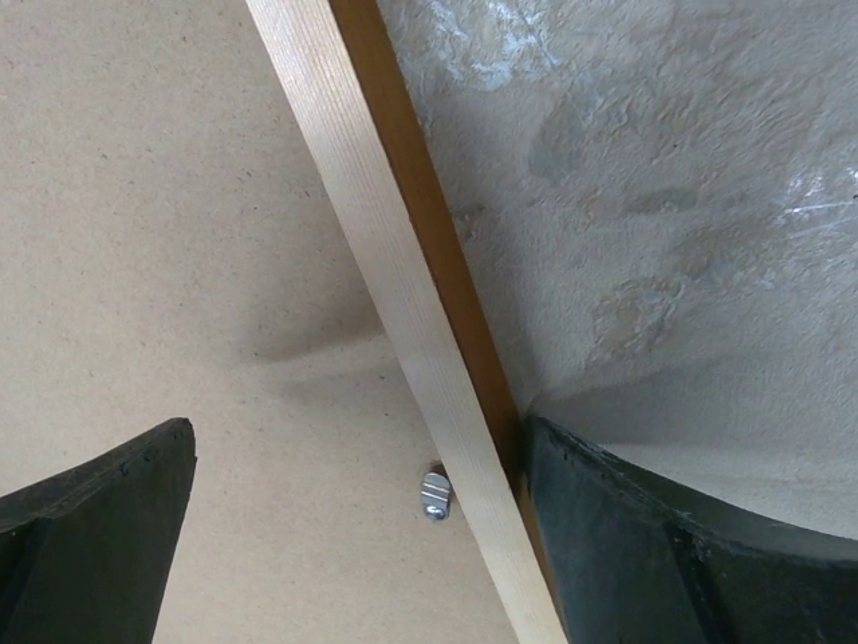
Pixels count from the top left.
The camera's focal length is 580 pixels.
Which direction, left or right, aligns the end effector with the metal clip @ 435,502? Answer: right
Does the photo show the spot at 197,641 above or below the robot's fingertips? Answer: below
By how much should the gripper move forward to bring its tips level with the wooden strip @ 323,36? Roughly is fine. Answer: 0.03 m
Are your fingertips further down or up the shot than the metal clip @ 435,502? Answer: up
